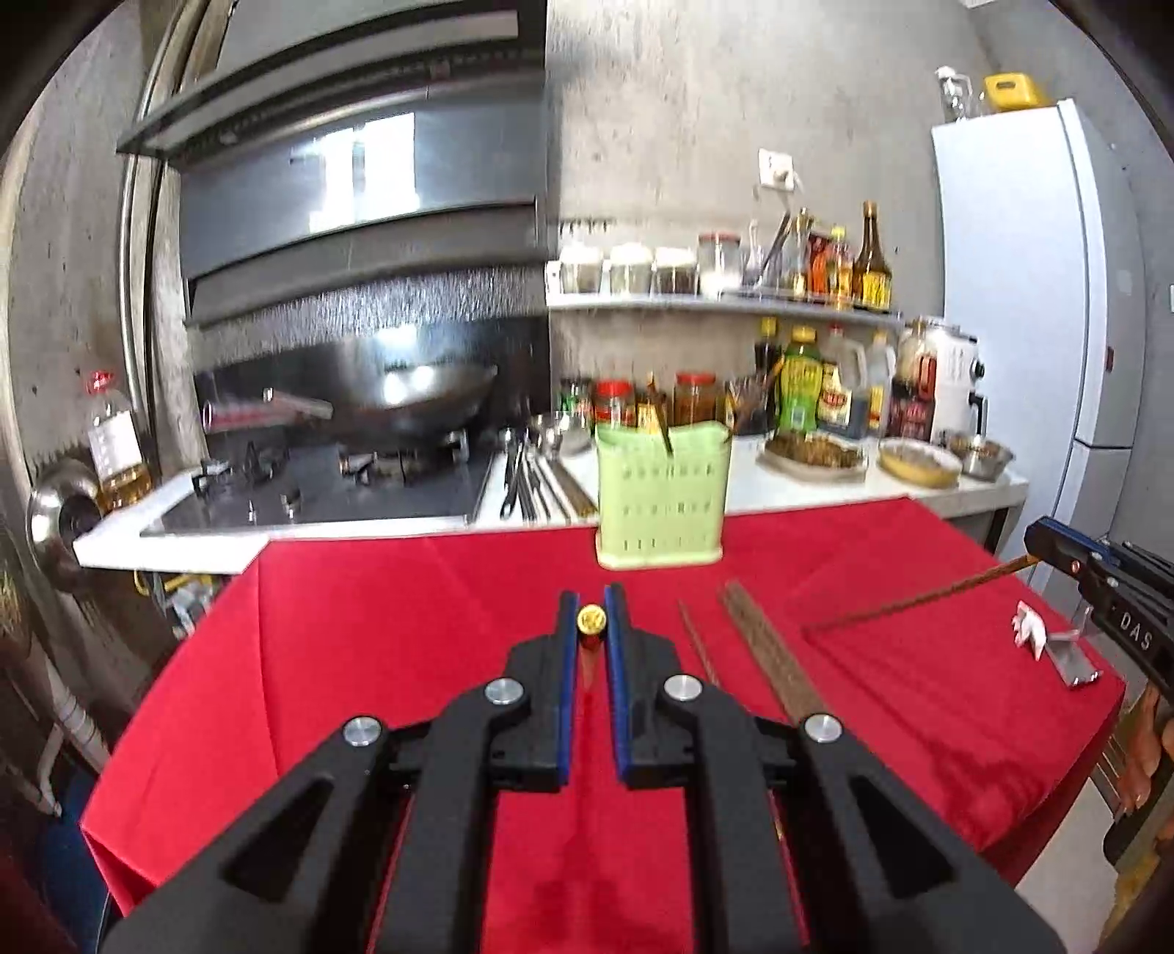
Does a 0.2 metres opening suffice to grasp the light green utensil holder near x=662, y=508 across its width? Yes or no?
Yes
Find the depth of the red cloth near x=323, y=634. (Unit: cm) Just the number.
37.5
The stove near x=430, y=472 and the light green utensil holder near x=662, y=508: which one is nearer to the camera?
light green utensil holder
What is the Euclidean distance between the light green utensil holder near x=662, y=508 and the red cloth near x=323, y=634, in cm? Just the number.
36.8
